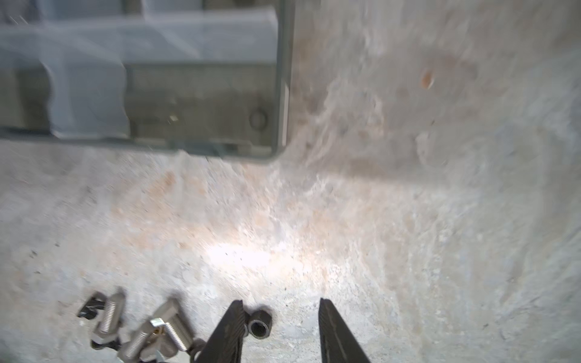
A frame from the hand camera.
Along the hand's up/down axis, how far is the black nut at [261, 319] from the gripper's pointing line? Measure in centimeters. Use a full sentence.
The vertical component of the black nut at [261, 319]'s offset from the gripper axis, in the wrist image, is 9.7cm down.
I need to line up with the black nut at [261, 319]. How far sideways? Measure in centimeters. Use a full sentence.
The lateral shift required before the jaws line up with the black nut at [261, 319] is 1.7cm to the left.
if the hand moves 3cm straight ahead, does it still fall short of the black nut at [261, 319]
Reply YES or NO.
YES.
